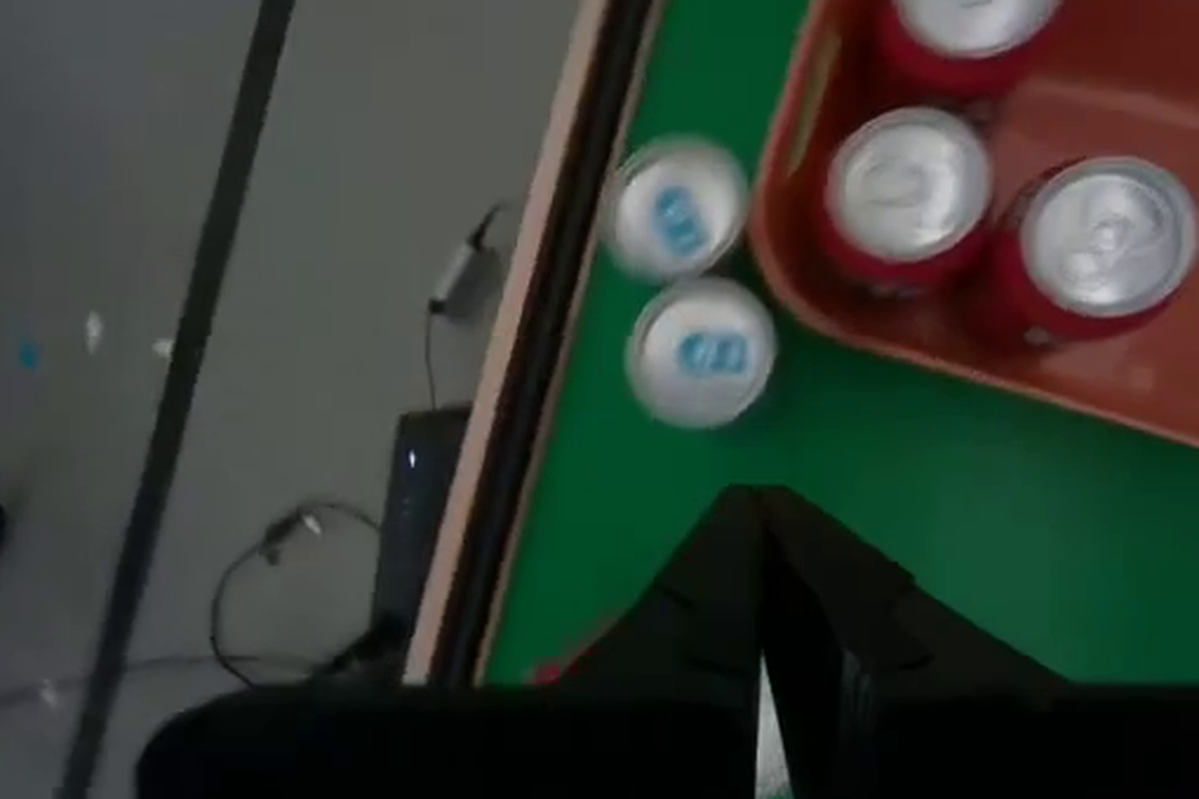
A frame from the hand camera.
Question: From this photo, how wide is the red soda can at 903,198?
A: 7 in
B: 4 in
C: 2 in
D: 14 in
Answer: C

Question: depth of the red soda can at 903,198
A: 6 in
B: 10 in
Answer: B

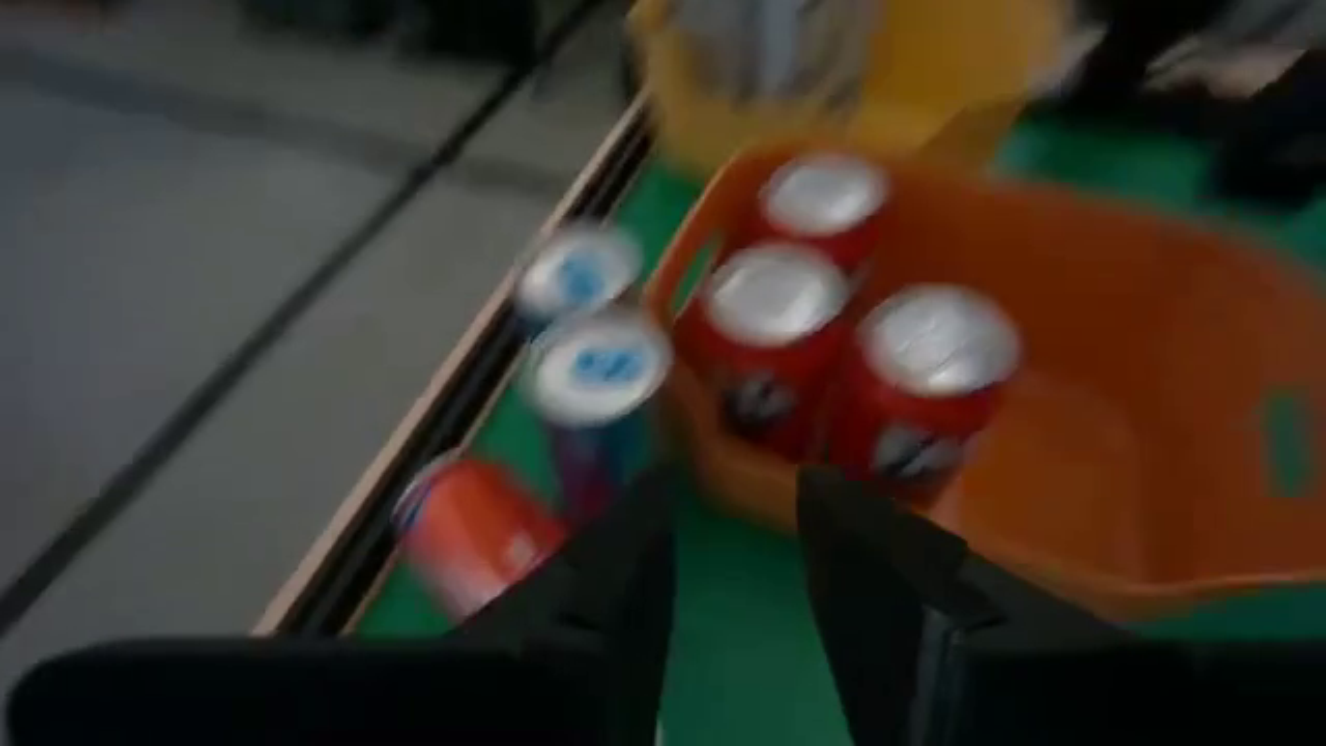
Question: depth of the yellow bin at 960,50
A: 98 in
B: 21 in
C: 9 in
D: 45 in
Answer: B

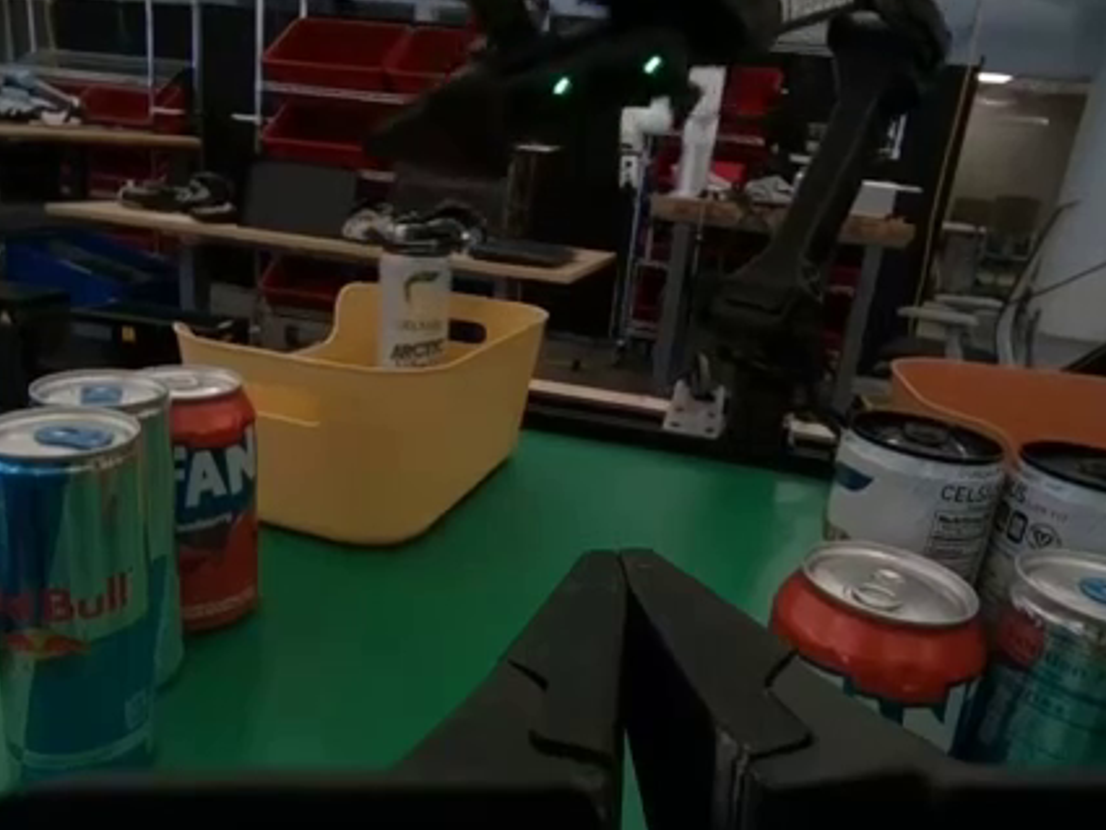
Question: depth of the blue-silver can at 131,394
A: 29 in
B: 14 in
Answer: B

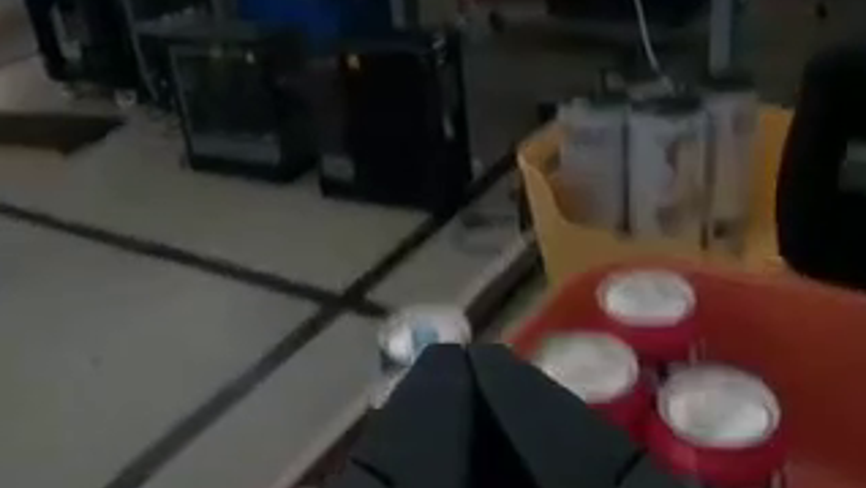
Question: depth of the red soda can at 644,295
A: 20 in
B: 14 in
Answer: A

